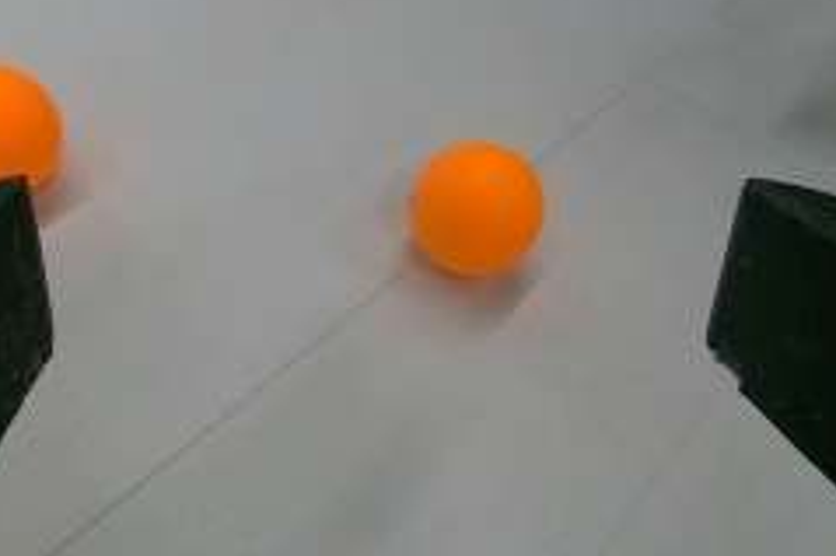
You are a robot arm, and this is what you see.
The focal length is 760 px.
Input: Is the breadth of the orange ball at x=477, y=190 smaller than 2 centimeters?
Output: No.
